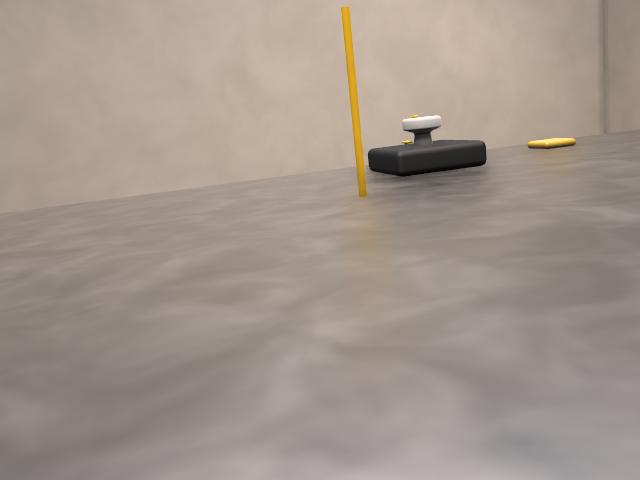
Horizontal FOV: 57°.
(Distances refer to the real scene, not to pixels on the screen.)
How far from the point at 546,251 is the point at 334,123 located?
3.17 meters

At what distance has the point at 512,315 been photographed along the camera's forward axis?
220 millimetres

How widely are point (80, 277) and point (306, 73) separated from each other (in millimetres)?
3107

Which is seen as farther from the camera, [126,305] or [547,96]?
[547,96]

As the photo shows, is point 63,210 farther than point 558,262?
Yes

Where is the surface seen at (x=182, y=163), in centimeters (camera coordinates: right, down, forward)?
(-76.1, -42.3, 324.3)

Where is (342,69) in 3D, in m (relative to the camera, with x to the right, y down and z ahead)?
(0.129, -0.978, 3.360)

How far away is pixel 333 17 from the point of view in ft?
10.82

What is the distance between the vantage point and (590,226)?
34.7cm

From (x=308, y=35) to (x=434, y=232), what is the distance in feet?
10.25

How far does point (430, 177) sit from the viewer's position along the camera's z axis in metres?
0.67

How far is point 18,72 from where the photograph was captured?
2978 mm

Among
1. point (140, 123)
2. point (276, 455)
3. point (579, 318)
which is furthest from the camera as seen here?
point (140, 123)

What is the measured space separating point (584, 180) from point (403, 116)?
120.38 inches

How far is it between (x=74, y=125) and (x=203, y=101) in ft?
2.24

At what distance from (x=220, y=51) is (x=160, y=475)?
327.2 cm

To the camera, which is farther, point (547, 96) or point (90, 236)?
point (547, 96)

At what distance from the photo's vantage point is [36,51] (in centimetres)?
298.1

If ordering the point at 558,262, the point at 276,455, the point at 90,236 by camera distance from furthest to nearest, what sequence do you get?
the point at 90,236
the point at 558,262
the point at 276,455

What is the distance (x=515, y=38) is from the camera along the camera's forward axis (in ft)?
11.72

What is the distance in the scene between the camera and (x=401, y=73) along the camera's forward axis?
344.5cm

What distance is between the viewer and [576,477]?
124 mm

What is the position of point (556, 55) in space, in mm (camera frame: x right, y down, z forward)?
(1476, -1152, 3657)
